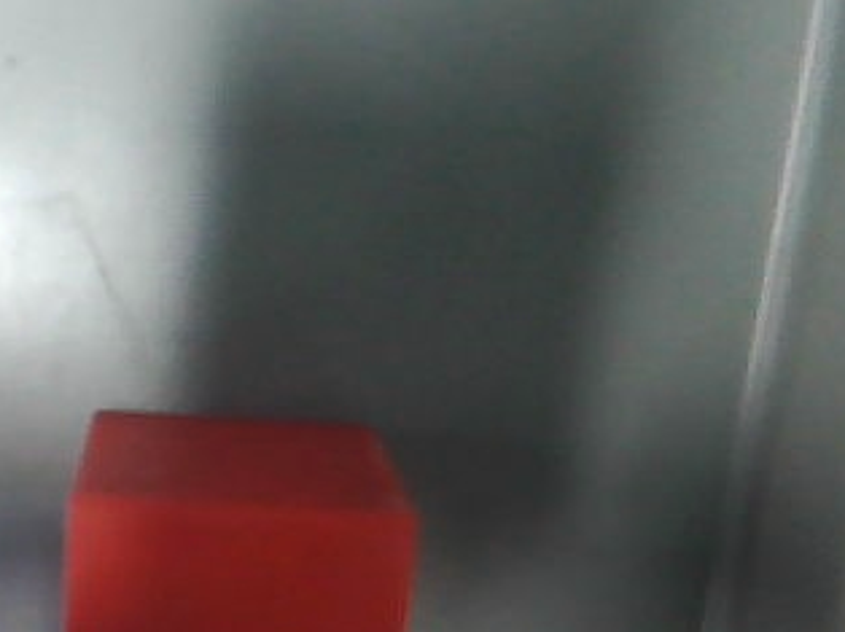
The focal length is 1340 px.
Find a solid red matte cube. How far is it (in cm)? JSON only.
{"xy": [240, 563], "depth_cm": 13.2}
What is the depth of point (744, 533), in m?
0.17
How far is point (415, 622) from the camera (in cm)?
17.3
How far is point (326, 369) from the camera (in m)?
0.16
